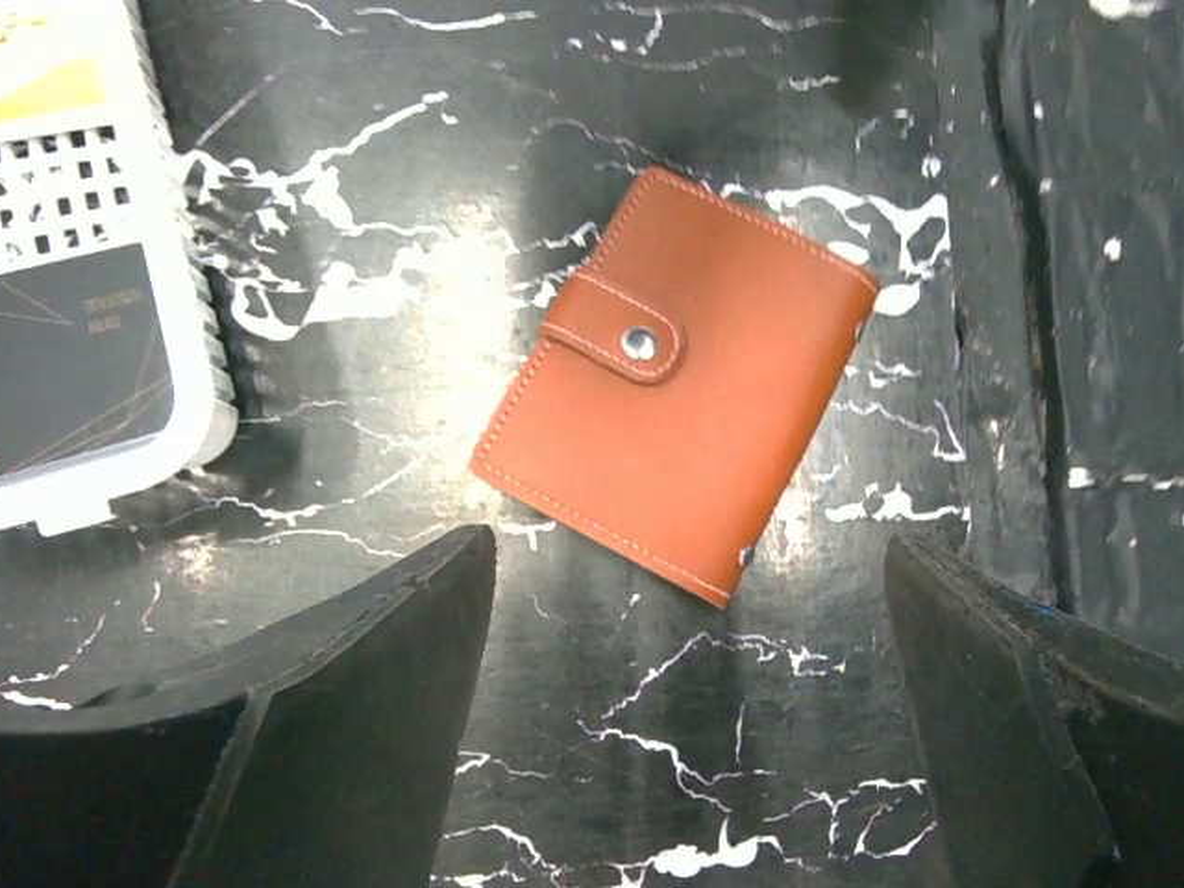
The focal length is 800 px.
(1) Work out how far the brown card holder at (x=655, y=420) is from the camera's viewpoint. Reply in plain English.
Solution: The camera sees the brown card holder at (x=655, y=420) at a depth of 22.1 centimetres.
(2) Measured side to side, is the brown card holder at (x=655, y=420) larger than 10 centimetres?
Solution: No.
